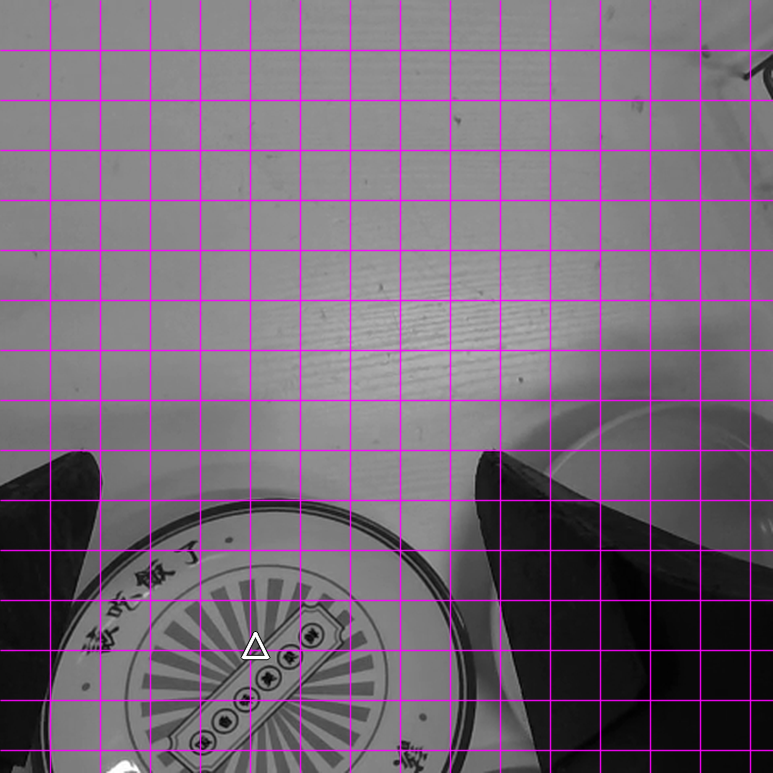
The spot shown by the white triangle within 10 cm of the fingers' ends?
no
